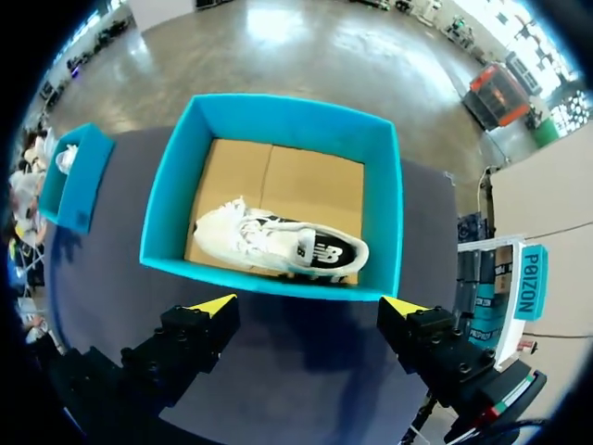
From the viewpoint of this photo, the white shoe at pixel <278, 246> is 26.3 cm away.
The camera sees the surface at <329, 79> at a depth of 147.0 cm.
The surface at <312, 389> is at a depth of 32.4 cm.
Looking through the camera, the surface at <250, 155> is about 38.3 cm away.
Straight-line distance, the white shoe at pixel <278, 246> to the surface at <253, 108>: 24.4 cm.
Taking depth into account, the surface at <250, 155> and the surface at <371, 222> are 28.2 cm apart.
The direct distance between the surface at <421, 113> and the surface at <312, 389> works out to 236.9 cm.
